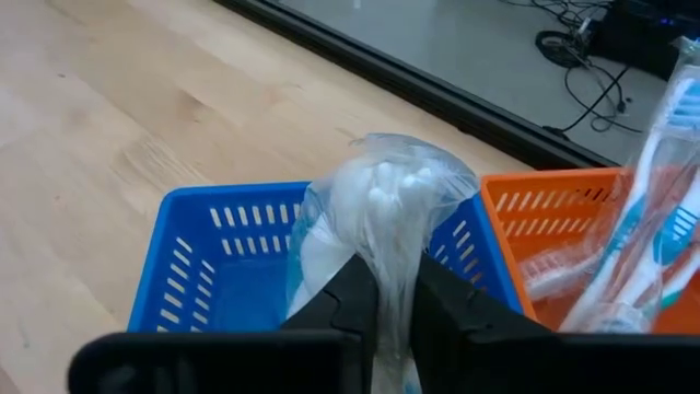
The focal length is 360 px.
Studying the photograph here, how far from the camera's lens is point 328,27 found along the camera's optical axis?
0.32 m

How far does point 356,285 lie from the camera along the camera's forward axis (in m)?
0.08

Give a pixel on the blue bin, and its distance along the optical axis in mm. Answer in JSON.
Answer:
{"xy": [208, 257], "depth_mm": 185}

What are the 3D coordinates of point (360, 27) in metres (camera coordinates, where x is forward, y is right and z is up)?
(1.853, 0.046, 0.897)

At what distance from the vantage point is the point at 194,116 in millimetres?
276

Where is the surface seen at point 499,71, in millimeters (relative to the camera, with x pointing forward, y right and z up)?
(1697, 712, 612)

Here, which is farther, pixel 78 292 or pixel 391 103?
pixel 391 103

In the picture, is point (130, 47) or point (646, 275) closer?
point (646, 275)

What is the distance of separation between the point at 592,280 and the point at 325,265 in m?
0.15

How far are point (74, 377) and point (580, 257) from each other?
0.694 ft

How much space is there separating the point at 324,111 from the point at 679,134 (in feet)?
0.72

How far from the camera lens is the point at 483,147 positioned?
26.7 centimetres

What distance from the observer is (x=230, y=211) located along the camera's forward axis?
0.584 ft

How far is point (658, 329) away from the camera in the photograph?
0.19m

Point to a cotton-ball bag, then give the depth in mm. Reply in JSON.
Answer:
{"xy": [372, 213], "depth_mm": 100}

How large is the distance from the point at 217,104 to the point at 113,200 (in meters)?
0.11

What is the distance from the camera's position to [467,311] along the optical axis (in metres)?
0.07

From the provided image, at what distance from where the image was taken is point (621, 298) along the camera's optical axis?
161 millimetres

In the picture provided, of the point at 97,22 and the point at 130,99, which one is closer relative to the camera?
the point at 130,99
